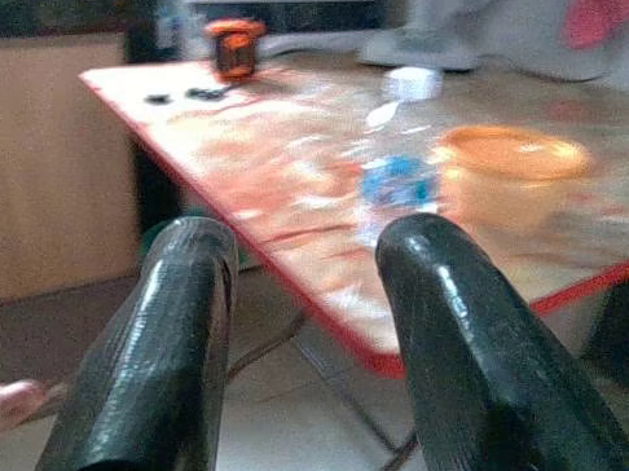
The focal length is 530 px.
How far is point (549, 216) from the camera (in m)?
0.467
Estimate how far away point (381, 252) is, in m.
0.105
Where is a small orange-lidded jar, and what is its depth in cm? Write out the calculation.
Position in the image: (236, 45)
Opposite edges: (234, 18), (234, 82)
Size in pixels = 82 − 18 = 64 px
Real size ≈ 10.3 cm
Distance from the camera = focal length × real size ÷ size in pixels = 530 × 10.3 ÷ 64 = 85.3 cm
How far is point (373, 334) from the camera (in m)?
0.318
